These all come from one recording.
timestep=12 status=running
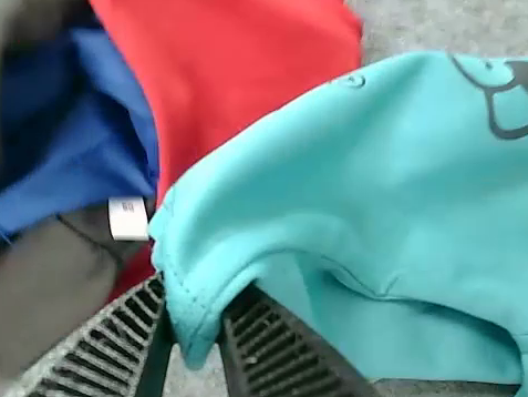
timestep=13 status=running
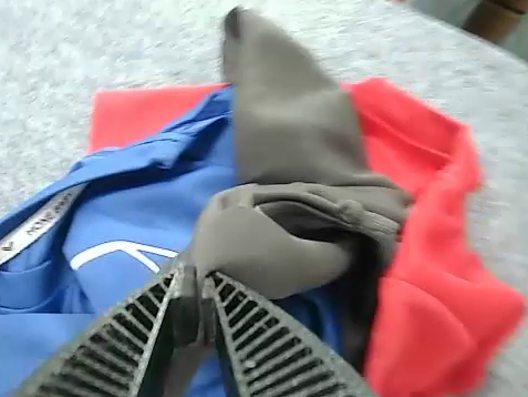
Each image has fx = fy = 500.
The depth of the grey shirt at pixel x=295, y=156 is 23.0 cm.
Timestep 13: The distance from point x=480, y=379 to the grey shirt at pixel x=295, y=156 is 15.3 cm.
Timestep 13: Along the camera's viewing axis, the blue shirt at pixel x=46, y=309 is 25.7 cm out.
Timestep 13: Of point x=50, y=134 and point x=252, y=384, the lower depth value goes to point x=252, y=384.
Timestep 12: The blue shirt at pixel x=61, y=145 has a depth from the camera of 19.6 cm.
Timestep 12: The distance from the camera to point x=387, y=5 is 25.6 cm.
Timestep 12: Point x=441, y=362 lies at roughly 17.8 cm from the camera.
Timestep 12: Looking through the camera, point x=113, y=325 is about 10.7 cm away.
